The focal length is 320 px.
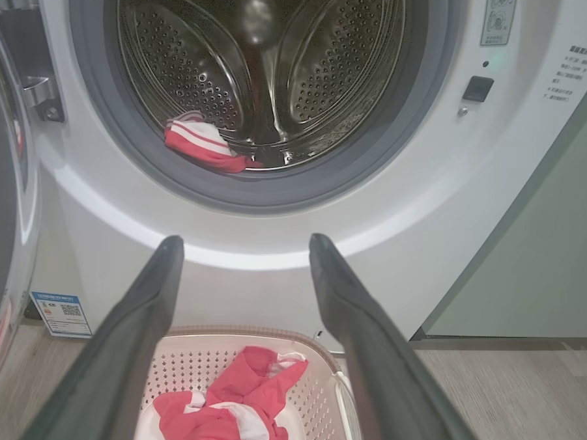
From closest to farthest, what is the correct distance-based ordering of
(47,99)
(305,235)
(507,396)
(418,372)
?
(418,372) → (47,99) → (305,235) → (507,396)

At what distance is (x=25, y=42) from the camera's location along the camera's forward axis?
0.827 feet

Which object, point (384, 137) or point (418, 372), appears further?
point (384, 137)

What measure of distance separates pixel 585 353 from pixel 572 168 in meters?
0.625

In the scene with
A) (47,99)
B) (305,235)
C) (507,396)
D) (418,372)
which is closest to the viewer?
(418,372)

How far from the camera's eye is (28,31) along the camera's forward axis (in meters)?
0.248

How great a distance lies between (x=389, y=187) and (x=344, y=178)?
0.188 ft

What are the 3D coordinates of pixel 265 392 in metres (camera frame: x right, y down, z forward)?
(-0.040, 0.248, 0.449)

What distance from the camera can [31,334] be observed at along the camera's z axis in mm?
529

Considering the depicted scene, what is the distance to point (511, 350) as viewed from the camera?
73.4 cm

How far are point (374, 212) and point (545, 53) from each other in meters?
0.216

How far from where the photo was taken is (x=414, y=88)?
1.070ft

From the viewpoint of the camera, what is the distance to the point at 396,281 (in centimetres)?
47.5

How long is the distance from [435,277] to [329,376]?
205 millimetres

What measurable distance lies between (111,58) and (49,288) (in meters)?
0.351

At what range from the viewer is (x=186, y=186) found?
369 mm

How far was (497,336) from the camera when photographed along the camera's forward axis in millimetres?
643

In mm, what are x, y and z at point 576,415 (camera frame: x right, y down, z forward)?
(542, 376, 631)

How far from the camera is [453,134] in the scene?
1.185ft

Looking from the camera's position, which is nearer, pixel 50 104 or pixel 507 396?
pixel 50 104

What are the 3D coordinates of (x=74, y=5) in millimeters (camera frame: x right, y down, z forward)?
(-183, -182, 247)

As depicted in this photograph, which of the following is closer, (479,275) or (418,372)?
(418,372)
